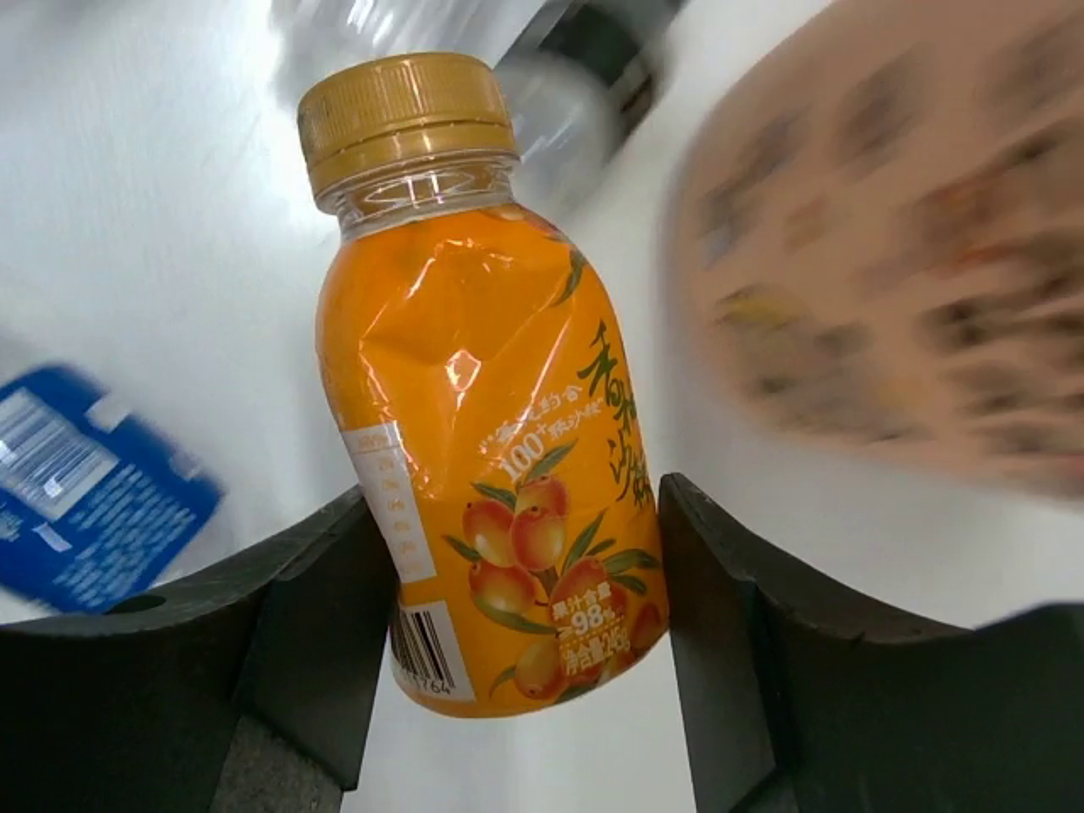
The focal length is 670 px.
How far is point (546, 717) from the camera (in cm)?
31.7
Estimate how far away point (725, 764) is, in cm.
8.5
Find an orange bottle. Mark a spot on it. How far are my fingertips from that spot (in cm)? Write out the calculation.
Where the fingertips would meet: pixel (530, 487), depth ≈ 14.9 cm
Orange bottle: pixel (476, 368), depth ≈ 10.3 cm
Forward = object depth - fingertip depth = 10.3 - 14.9 = -4.6 cm
Right of the fingertips ≈ -0.7 cm
Down from the fingertips ≈ -2.4 cm
Distance = sqrt(forward^2 + right^2 + down^2) = sqrt((-4.6)^2 + (-0.7)^2 + (-2.4)^2) = 5.2 cm
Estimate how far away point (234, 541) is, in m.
0.263
